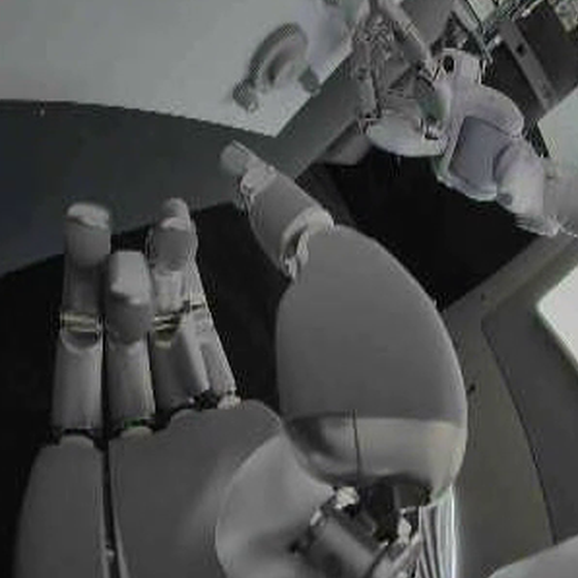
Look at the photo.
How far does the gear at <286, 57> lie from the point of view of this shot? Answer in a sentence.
I'd estimate 18.2 cm.
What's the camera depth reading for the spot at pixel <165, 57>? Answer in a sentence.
It's roughly 12.0 cm from the lens.
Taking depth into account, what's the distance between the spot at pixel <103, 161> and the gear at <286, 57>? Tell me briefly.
Around 16.4 cm, point to point.
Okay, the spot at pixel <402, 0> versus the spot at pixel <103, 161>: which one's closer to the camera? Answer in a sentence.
The spot at pixel <103, 161> sits closer.
